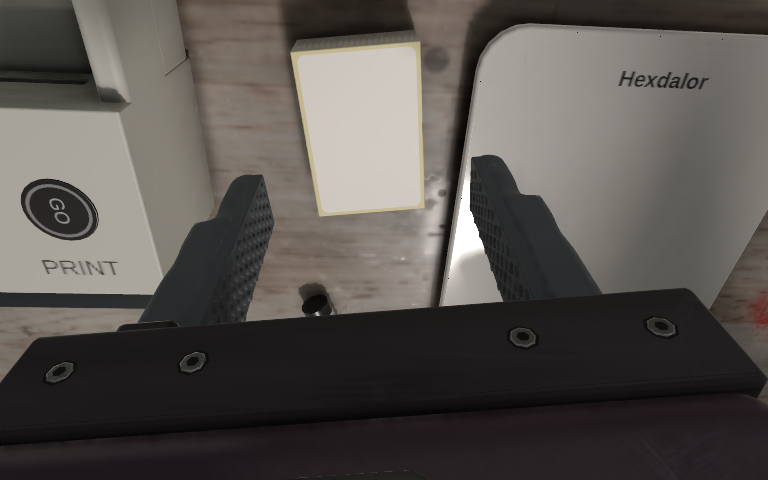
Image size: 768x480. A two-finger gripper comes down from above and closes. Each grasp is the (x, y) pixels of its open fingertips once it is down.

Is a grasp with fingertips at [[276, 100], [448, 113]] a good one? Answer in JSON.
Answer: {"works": true}

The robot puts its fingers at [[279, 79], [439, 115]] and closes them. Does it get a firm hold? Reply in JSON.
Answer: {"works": true}

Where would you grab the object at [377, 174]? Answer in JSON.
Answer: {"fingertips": [[286, 129], [442, 116]]}

